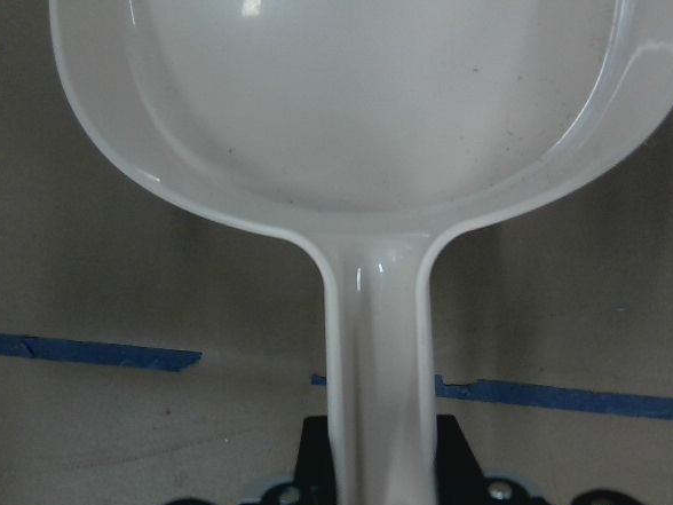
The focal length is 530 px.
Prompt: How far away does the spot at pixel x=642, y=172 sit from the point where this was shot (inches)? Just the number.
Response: 9.3

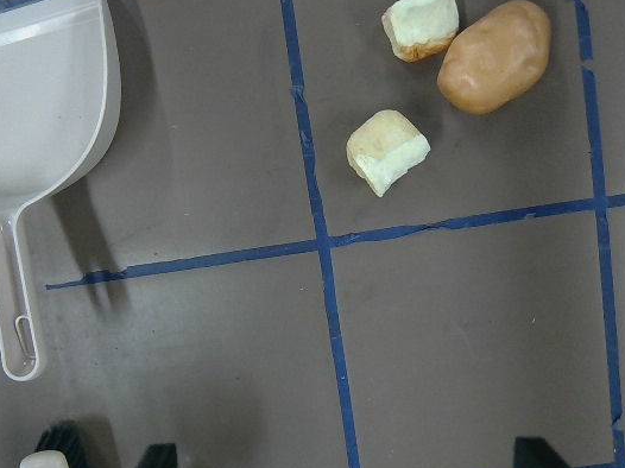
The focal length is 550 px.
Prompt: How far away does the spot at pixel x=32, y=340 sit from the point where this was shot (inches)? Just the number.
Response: 15.8

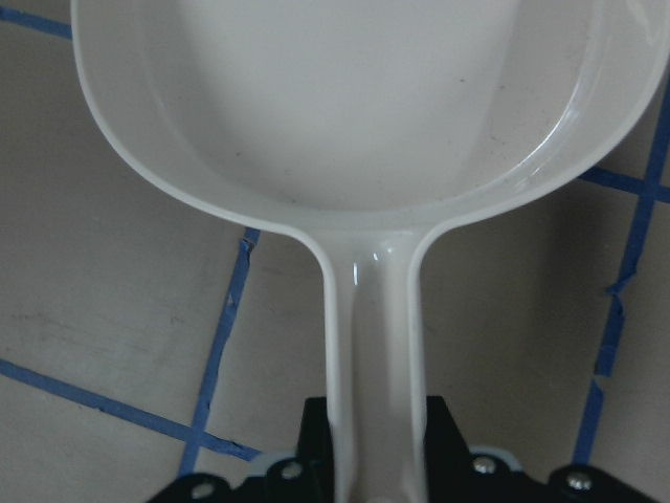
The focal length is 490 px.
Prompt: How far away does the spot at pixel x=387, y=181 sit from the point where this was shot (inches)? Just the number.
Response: 8.6

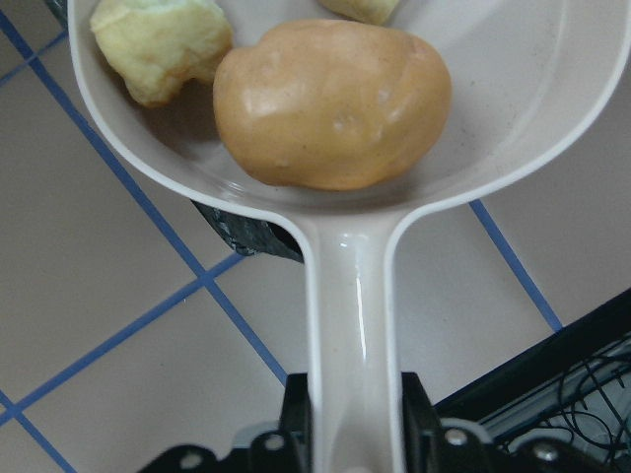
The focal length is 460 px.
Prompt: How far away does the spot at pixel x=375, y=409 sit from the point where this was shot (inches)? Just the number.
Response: 5.3

